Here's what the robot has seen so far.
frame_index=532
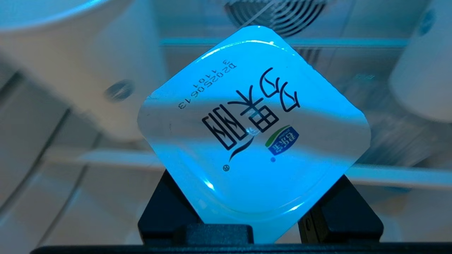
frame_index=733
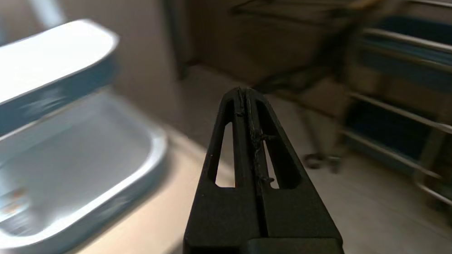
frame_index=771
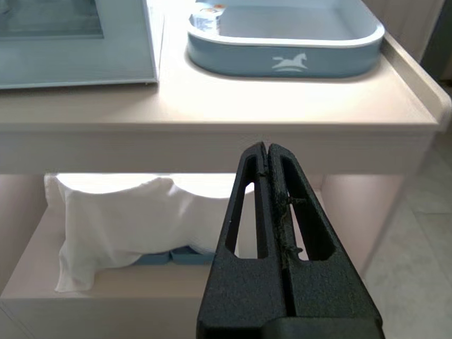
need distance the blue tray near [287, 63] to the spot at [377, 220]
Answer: 13.1 in
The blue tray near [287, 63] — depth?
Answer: 21.0 in
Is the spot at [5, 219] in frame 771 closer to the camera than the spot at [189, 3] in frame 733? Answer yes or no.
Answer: yes
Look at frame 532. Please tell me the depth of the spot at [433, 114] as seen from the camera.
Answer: 5.1 in
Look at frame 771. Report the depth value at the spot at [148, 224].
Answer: 29.6 in
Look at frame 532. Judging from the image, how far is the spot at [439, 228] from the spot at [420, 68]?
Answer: 5.6 in
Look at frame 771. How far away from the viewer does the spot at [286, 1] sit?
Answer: 30.6 in
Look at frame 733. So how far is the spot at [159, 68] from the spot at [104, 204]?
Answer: 29.0 in
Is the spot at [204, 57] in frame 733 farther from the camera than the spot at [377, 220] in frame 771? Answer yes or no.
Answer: yes
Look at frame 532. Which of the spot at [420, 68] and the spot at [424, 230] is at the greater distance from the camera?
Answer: the spot at [424, 230]
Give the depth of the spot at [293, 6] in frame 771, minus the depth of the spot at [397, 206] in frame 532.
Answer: 22.0 in
